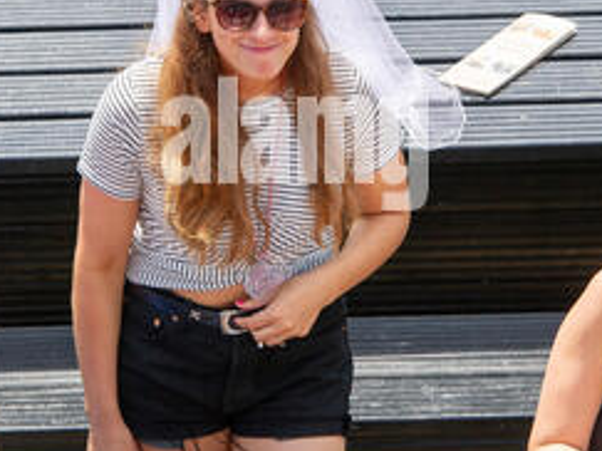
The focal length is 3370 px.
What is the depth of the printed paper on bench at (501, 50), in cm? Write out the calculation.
Opposite edges: (458, 91), (561, 17)
True size ≈ 28.8 cm
Size in the image = √((561 − 458)² + (91 − 17)²) = 127 px
Depth = focal length × true size ÷ size in the image = 3370 × 28.8 ÷ 127 = 764.2 cm
